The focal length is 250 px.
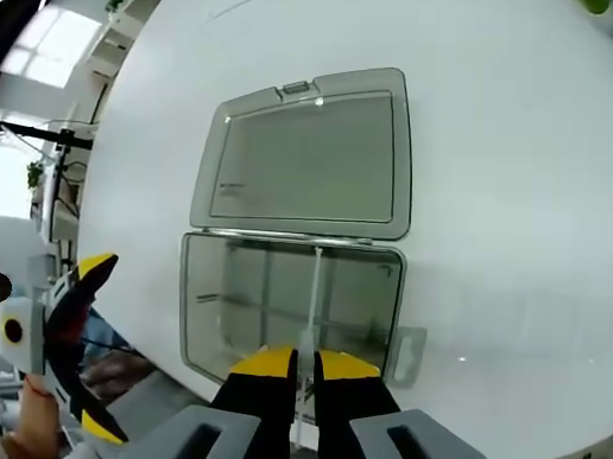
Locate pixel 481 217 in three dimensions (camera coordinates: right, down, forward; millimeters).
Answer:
(115, -9, 136)

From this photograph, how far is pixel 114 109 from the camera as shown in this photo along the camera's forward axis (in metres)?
0.45

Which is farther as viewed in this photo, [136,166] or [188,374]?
[136,166]

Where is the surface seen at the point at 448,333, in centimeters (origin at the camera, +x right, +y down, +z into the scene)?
(9.5, 6.9, 13.8)

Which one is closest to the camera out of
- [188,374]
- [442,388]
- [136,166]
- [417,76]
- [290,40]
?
[442,388]

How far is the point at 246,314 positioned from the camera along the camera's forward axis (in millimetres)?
206

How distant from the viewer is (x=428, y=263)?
0.490 ft

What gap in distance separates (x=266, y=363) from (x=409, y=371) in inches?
4.55

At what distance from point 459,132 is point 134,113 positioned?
0.52 m

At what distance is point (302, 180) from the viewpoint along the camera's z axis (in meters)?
0.17

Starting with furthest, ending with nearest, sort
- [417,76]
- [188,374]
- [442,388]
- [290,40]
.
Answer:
1. [188,374]
2. [290,40]
3. [417,76]
4. [442,388]

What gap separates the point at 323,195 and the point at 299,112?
0.07 meters

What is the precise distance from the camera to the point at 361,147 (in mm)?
151

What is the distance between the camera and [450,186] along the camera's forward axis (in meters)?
0.15

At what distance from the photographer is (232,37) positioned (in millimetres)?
262

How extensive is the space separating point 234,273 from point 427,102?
21.3 centimetres

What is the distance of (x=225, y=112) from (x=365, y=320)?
207 mm

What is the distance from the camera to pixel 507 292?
4.81 inches

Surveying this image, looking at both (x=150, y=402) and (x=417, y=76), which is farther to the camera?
(x=150, y=402)

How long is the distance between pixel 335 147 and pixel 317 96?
47 millimetres

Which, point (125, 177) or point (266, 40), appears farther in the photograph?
point (125, 177)

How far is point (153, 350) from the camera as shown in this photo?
275mm

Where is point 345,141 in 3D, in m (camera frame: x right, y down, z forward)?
(0.025, -0.058, 0.157)
